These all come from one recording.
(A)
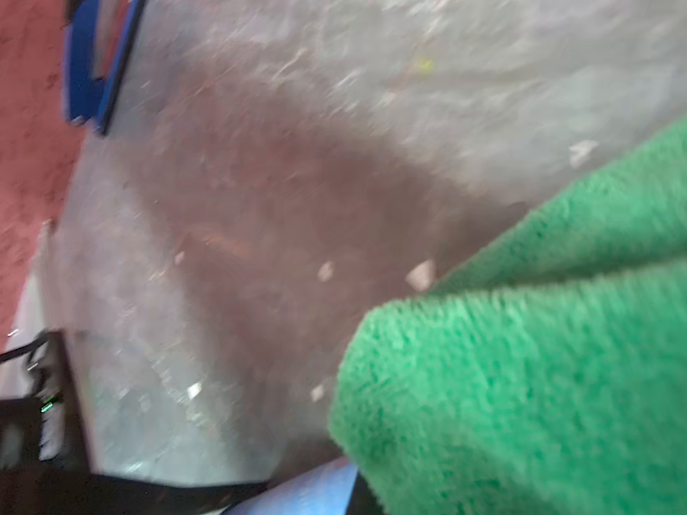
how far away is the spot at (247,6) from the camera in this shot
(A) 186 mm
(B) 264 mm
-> (B) 264 mm
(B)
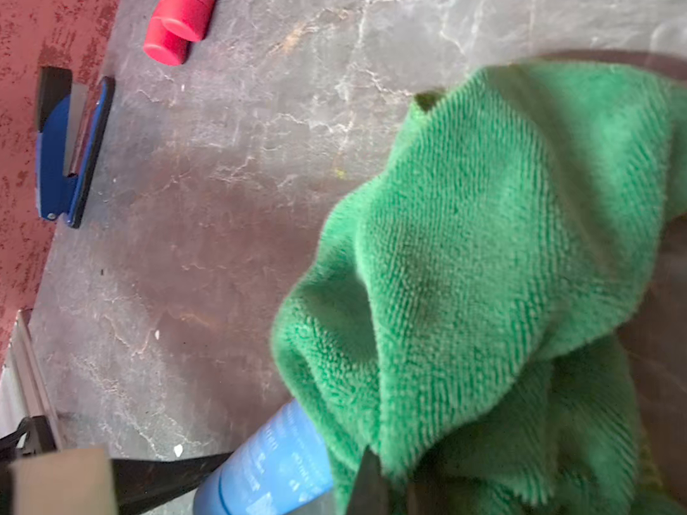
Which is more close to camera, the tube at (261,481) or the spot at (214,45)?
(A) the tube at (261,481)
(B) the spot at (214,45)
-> (A) the tube at (261,481)
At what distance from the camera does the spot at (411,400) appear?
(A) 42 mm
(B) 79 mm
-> (B) 79 mm
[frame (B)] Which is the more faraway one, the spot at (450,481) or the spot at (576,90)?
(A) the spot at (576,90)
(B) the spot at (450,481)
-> (A) the spot at (576,90)
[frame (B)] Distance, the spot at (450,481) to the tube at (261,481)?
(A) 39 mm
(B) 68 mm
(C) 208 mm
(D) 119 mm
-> (D) 119 mm
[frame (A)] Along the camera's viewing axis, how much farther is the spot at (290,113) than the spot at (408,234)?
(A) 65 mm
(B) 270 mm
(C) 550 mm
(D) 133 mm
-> (A) 65 mm
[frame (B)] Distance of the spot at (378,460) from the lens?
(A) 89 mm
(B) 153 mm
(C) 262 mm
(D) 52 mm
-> (A) 89 mm
